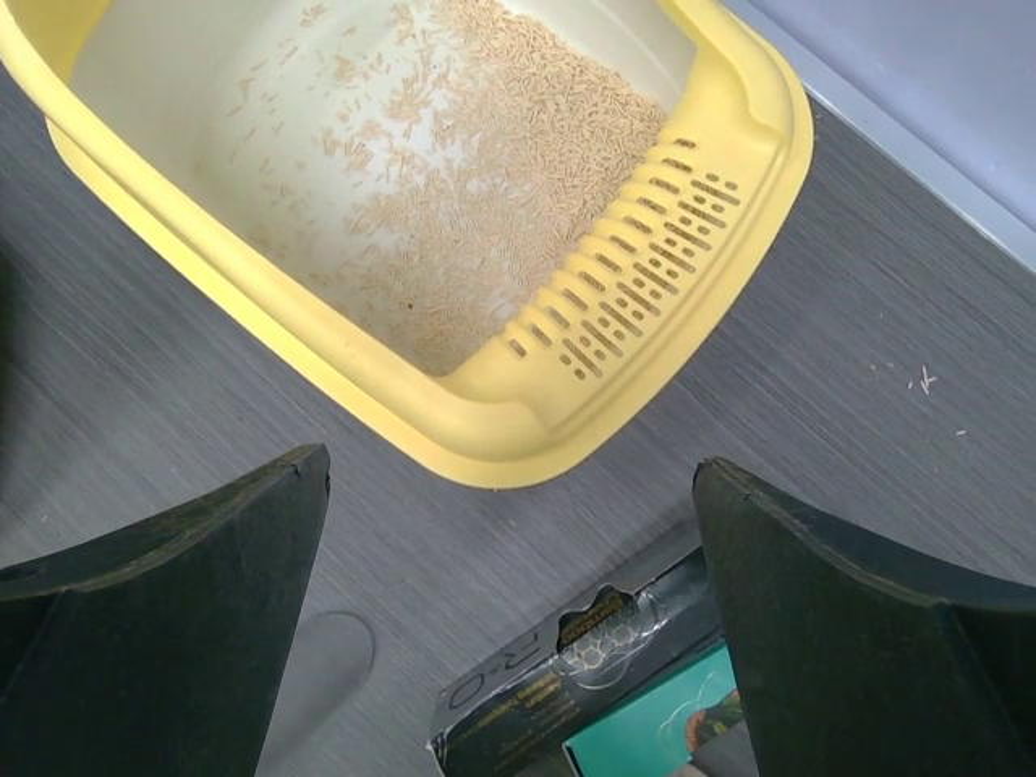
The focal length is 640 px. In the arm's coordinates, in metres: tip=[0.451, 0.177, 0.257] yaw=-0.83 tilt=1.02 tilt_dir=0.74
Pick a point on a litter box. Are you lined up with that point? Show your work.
Litter box: at (170, 117)
Going straight down, the gripper lands at: (516, 472)
Offset right in the image: about -0.231 m
Offset up in the image: about 0.233 m
Image right, in the arm's axes = (cos(yaw), sin(yaw)) = (cos(-0.83), sin(-0.83)) = (0.675, -0.738)
Image up, in the arm's axes = (-sin(yaw), cos(yaw)) = (0.738, 0.675)
Move = offset right * image right + offset up * image up = -0.231 * (0.675, -0.738) + 0.233 * (0.738, 0.675) = (0.016, 0.328) m
New position = tip + move = (0.451, 0.177) + (0.016, 0.328) = (0.467, 0.505) m
Distance to move = sqrt(0.016^2 + 0.328^2) = 0.328 m
Lined up (within 0.02 m)? 0.328 >= 0.02, so no
